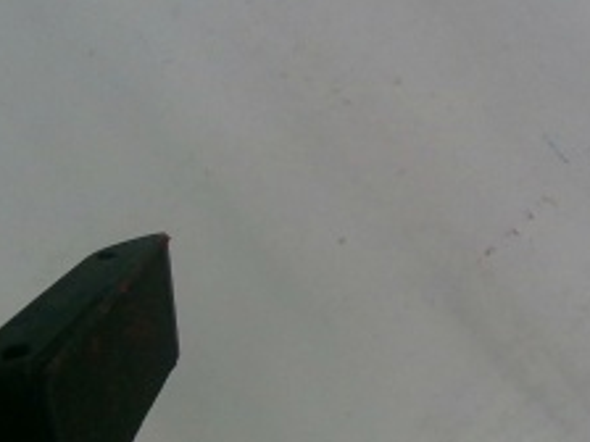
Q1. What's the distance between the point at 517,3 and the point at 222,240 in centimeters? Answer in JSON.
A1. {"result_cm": 14.7}

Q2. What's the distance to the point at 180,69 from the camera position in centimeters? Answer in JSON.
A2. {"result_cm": 23.0}

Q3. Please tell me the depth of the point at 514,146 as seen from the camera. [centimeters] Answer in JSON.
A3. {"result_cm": 21.4}

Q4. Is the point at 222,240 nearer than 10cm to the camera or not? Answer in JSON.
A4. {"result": false}

